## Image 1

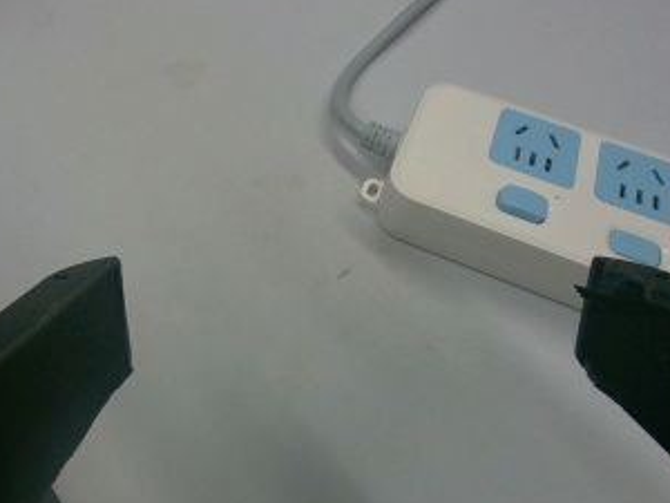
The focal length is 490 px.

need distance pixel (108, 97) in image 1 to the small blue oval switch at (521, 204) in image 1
19.4 cm
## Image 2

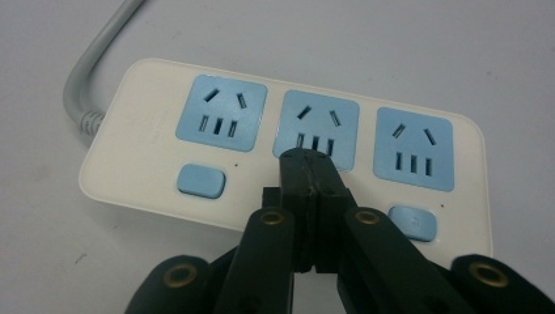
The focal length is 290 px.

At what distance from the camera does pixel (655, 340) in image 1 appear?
8.0 cm
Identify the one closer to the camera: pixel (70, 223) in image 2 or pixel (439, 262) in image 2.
pixel (439, 262) in image 2
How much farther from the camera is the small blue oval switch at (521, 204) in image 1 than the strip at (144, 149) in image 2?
6.3 cm
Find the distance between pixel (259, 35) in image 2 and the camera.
17.9 cm
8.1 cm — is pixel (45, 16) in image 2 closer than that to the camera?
no
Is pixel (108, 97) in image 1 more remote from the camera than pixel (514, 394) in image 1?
yes
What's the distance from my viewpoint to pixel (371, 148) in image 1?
21.1 cm
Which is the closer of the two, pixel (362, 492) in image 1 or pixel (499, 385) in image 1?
pixel (362, 492) in image 1
